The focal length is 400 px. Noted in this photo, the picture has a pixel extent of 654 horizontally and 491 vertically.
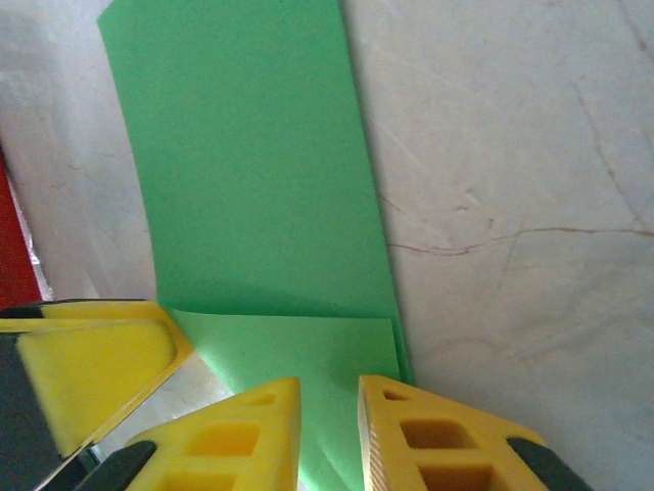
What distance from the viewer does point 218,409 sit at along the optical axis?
7.5 centimetres

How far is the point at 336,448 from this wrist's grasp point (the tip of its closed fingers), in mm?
30

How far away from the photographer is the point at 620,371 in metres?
0.063

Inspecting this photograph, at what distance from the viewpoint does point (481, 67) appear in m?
0.066

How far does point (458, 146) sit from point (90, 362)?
0.367ft

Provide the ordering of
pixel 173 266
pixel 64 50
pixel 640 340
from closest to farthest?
1. pixel 640 340
2. pixel 173 266
3. pixel 64 50

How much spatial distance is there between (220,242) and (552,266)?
0.092m

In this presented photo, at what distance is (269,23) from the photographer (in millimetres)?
93

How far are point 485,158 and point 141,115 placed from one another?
0.123 meters

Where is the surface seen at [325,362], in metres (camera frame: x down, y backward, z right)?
(0.030, -0.105, 0.001)

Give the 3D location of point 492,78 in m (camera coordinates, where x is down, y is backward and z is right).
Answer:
(-0.027, -0.065, 0.028)

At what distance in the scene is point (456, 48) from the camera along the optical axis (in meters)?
0.067

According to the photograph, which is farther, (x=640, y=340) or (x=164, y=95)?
(x=164, y=95)

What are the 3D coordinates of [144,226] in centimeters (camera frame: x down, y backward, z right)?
(-0.8, -16.6, -7.4)

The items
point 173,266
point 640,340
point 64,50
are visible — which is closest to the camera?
point 640,340

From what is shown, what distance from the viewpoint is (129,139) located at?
153mm

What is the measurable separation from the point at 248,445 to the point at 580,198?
0.227 feet

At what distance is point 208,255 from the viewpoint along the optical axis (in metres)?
0.130

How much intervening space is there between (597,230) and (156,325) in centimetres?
12.0

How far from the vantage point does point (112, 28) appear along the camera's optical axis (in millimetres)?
141

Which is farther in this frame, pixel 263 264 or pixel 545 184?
pixel 263 264

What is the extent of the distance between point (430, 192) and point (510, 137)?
0.017 metres

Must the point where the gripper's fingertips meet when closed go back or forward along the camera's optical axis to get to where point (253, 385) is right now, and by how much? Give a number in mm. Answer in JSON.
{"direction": "forward", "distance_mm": 34}

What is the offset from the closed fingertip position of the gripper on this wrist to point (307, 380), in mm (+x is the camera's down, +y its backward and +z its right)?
(2, -19, -6)

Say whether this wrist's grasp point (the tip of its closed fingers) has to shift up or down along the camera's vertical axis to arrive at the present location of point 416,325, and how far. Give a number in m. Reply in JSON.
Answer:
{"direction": "up", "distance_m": 0.018}

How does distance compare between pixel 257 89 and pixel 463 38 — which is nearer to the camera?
pixel 463 38

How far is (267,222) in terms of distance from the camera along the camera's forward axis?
110mm
